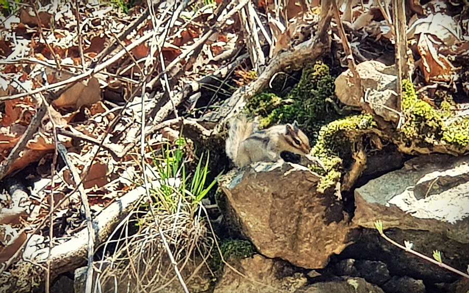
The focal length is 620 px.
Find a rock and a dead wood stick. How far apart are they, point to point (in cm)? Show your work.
Rock: pixel (287, 212), depth ≈ 94.7 cm
Dead wood stick: pixel (87, 214), depth ≈ 100.6 cm
Offset across the image ≈ 31.9 cm
Depth offset = 100.6 − 94.7 = 5.9 cm
Distance = √(offset across the image² + depth offset²) = √(31.9² + 5.9²) = 32.4 cm
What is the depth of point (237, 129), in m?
1.024
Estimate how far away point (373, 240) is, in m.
0.977
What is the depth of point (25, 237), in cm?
108.3
